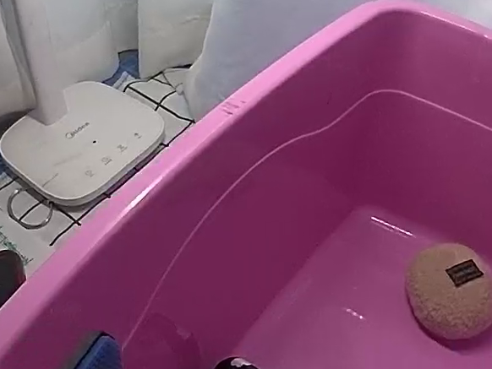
the pink plastic tub at pixel (241, 126) is the destination; in depth from the camera, the tan fuzzy ball at pixel (452, 295) goes closer
If the robot picked up the tan fuzzy ball at pixel (452, 295), it would carry it to the pink plastic tub at pixel (241, 126) by moving it to the left in the frame.
The answer for where the tan fuzzy ball at pixel (452, 295) is vertically in the image relative to the pink plastic tub at pixel (241, 126) is down.
